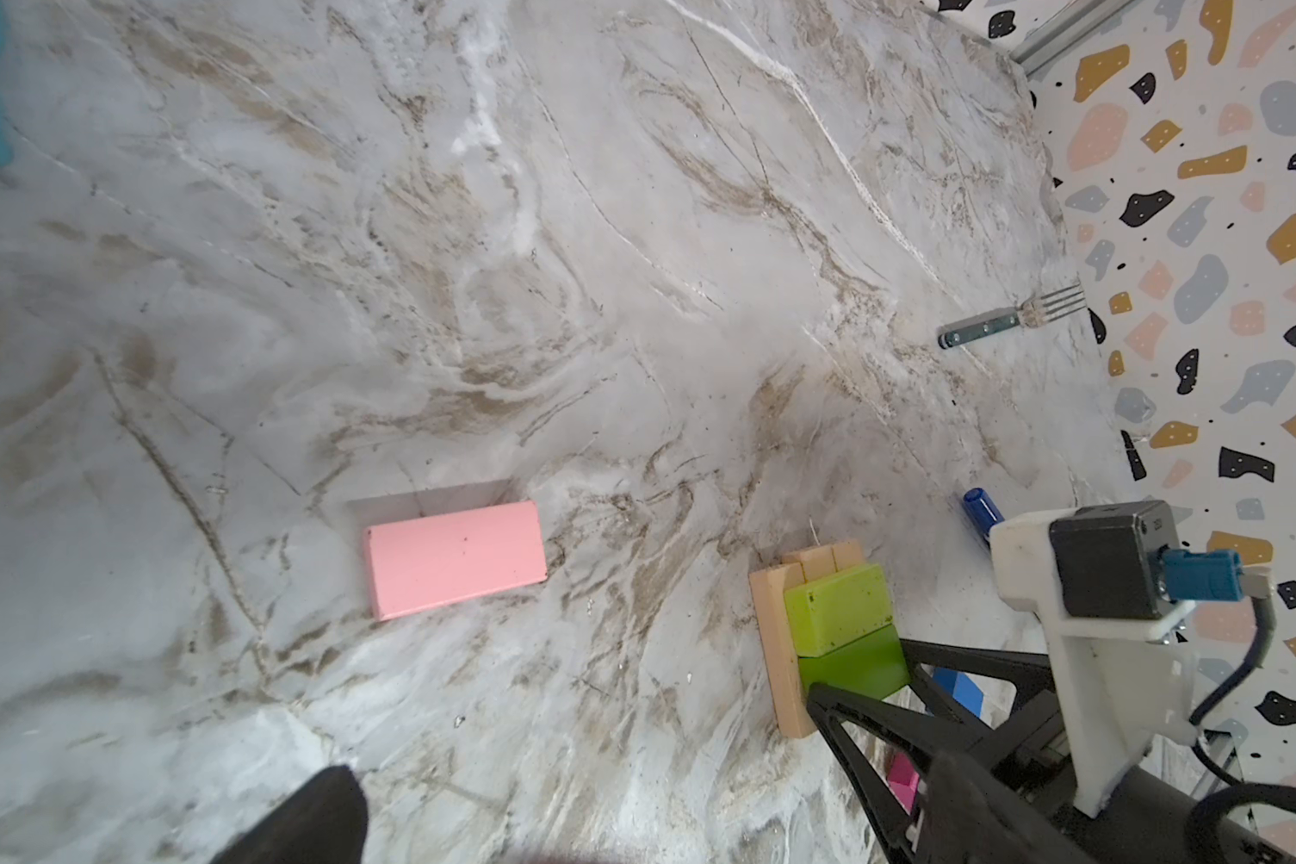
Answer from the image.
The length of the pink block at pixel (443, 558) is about 2 inches.
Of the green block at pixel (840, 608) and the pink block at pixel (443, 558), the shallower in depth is the pink block.
